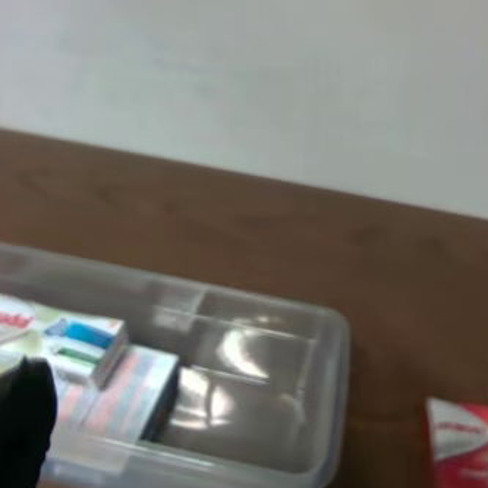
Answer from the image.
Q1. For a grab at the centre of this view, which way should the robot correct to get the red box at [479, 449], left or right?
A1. right

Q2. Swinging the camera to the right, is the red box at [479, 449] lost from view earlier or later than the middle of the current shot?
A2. later

